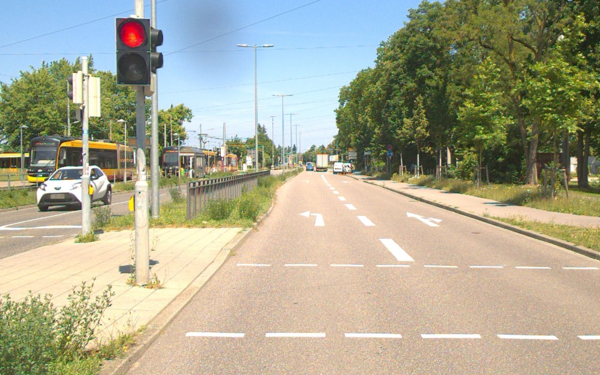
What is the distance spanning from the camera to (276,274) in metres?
8.85

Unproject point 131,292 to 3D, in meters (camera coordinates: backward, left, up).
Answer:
(-7.54, 1.91, -1.14)

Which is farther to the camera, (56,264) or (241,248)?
(241,248)

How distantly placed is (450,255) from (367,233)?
3572 millimetres

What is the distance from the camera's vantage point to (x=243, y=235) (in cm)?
1292

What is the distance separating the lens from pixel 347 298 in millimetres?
7481

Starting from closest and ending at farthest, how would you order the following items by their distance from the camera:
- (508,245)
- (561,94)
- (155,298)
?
(155,298) < (508,245) < (561,94)

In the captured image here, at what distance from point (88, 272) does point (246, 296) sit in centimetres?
239

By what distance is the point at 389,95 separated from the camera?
63.4 m

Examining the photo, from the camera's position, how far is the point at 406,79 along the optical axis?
59203mm

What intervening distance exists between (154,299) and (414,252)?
213 inches

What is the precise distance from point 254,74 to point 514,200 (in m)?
22.3

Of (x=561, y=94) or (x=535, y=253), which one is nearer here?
(x=535, y=253)

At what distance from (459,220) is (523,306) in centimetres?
1113

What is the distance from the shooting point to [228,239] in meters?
12.2

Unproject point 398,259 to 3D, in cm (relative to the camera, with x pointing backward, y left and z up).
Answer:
(-1046, -159, -109)

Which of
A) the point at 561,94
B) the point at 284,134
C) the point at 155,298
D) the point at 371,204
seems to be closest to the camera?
the point at 155,298

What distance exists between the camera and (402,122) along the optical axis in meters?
58.6

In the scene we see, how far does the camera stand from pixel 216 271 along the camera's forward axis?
9.11 metres

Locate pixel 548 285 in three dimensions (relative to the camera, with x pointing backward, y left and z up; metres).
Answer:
(-8.33, -3.20, -1.20)

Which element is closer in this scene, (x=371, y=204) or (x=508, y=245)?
(x=508, y=245)

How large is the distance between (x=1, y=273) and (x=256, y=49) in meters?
34.4

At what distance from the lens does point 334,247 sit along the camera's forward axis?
1186 cm
